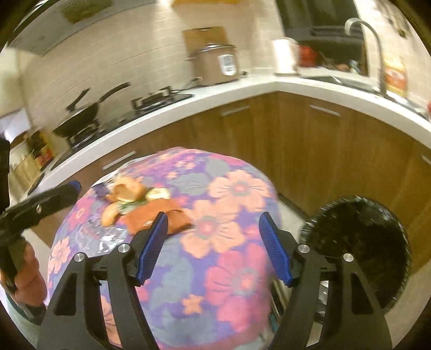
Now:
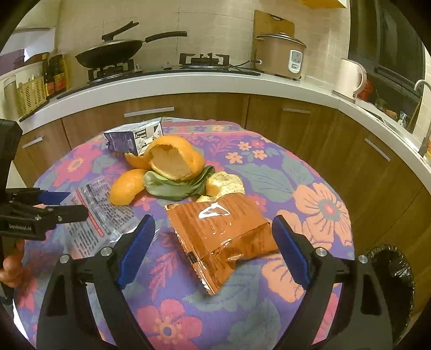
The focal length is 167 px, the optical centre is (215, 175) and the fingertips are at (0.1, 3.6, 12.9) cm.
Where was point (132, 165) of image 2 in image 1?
[111, 201]
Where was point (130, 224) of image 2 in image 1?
[113, 232]
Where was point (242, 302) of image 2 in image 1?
[168, 260]
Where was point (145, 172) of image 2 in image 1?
[118, 203]
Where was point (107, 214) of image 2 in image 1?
[100, 230]
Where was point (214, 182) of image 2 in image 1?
[150, 196]
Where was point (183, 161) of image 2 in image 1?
[130, 190]
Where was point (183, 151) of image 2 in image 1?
[128, 185]
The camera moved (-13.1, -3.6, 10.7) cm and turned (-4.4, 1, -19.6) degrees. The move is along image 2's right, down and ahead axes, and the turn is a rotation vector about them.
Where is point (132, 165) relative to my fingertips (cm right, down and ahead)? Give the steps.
Same point in image 1: (111, 201)
Lens distortion: too large to triangulate
Depth ≈ 23.4 cm
Right of the camera ≈ -12.7 cm
Down from the camera ≈ -1.5 cm
Offset = (right, down, depth) - fingertips = (-12.7, -1.5, 23.4) - (0.1, 3.6, 12.9) = (-12.8, -5.1, 10.5) cm
Between the fingers? no
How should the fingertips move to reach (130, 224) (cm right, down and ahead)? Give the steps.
Same point in image 1: (113, 232)
Lens distortion: noticeable, but triangulation still works here
Corrected for the turn = (113, 232) rotated by (4.4, -1, 19.6) degrees = (99, 181)
Disparity in y = 181 - 224 = -43 px
Pixels from centre = 181 - 175 = 6 px
Depth = (focal length · move down - pixels from centre · move ahead) / disparity = (167 · (-3.6) - 6 · 10.7) / (-43) = (-601.2 - 64.2) / (-43) = -665.4 / (-43) = 15.5 cm
Right of the camera ≈ -9.0 cm
Down from the camera ≈ 5.2 cm
Offset = (right, down, depth) - fingertips = (-9.0, 5.2, 15.5) - (0.1, 3.6, 12.9) = (-9.1, 1.6, 2.6) cm
Between the fingers? no
